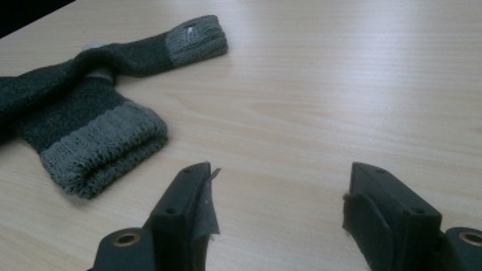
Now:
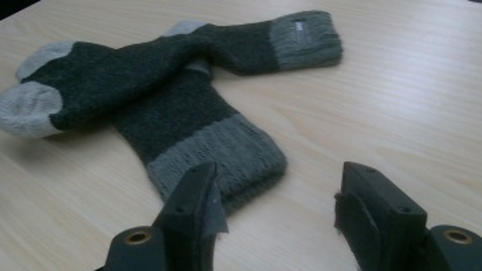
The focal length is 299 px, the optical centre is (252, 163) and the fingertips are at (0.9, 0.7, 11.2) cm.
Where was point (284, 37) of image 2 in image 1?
[176, 39]
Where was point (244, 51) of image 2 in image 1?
[142, 56]
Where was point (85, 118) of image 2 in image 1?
out of view
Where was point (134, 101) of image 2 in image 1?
[36, 109]
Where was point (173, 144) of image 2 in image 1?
[67, 134]
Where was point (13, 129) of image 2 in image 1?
out of view
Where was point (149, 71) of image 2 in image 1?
[49, 81]
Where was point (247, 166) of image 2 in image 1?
[126, 133]
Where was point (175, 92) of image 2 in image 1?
[76, 96]
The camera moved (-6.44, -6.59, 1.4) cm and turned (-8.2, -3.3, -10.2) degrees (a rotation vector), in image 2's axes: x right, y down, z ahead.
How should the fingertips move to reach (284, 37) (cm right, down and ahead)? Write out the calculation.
Match in image 1: (176, 39)
Lens distortion: small
Corrected for the turn = (176, 39) rotated by (8.2, 3.3, 10.2) degrees = (217, -24)
Disparity in x = 217 - 284 = -67 px
Pixels from centre = 217 - 252 = -35 px
Depth = (focal length * move right - pixels from centre * move ahead) / disparity = (299 * (-6.44) - (-35) * 1.4) / (-67) = (-1925.56 - (-49)) / (-67) = -1876.56 / (-67) = 28.0 cm
Right of the camera: about 3.0 cm
Down from the camera: about -12.0 cm
Offset = (right, down, depth) - fingertips = (3.0, -12.0, 28.0) - (0.9, 0.7, 11.2) = (2.1, -12.7, 16.8) cm
Between the fingers? no
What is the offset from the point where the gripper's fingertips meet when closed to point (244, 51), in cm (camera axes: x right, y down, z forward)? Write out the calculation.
Match in image 1: (142, 56)
Lens distortion: small
Corrected for the turn = (142, 56) rotated by (8.2, 3.3, 10.2) degrees = (180, -10)
Disparity in x = 180 - 244 = -64 px
Pixels from centre = 180 - 252 = -72 px
Depth = (focal length * move right - pixels from centre * move ahead) / disparity = (299 * (-6.44) - (-72) * 1.4) / (-64) = (-1925.56 - (-100.8)) / (-64) = -1824.76 / (-64) = 28.5 cm
Right of the camera = (x - centre x) * depth / focal length = (244 - 252) * 28.5 / 299 = -0.8 cm
Down from the camera = (y - centre y) * depth / focal length = (51 - 163) * 28.5 / 299 = -10.7 cm
Offset = (right, down, depth) - fingertips = (-0.8, -10.7, 28.5) - (0.9, 0.7, 11.2) = (-1.7, -11.4, 17.3) cm
Between the fingers? no
